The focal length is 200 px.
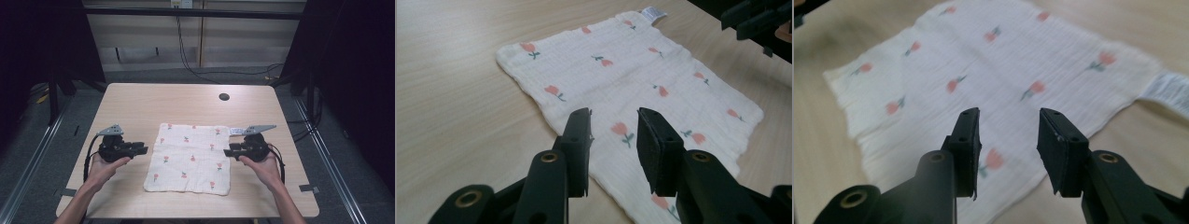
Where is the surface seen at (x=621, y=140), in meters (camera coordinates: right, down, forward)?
(0.028, 0.029, 0.205)

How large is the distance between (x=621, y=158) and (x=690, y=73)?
205 mm

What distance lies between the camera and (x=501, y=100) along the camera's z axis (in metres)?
0.193

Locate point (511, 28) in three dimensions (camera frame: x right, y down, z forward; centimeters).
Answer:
(-10.9, -10.9, 26.1)

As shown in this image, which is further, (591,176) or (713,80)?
(713,80)

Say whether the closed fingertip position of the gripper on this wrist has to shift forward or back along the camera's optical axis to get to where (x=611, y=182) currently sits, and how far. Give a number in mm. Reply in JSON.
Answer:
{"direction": "forward", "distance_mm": 62}

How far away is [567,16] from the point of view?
0.317 meters

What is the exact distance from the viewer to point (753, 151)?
9.82 inches

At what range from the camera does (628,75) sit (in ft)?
0.888

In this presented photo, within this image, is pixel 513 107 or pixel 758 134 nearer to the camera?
pixel 513 107

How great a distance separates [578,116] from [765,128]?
0.314 m

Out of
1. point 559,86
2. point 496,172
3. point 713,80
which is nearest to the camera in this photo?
point 496,172

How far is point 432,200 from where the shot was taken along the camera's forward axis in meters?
0.133

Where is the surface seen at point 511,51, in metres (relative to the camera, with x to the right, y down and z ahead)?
(-0.098, -0.071, 0.236)

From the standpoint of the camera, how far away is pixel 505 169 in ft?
0.516

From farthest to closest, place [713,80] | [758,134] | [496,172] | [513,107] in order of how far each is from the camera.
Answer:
[713,80], [758,134], [513,107], [496,172]

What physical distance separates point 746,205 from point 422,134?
201 mm

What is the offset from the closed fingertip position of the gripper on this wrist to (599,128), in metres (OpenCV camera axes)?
(-0.005, 0.009, 0.092)

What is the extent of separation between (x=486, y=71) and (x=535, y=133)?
0.293ft

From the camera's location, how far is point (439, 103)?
175 millimetres

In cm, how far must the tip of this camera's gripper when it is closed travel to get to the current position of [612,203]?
8.5

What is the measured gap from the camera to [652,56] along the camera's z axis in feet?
1.033

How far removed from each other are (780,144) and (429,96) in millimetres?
415

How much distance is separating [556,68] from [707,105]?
20.8 cm

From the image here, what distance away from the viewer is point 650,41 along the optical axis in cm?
34.2

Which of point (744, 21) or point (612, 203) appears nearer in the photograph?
point (612, 203)

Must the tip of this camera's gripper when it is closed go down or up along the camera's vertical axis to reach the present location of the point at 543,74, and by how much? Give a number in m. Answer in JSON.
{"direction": "up", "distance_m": 0.050}
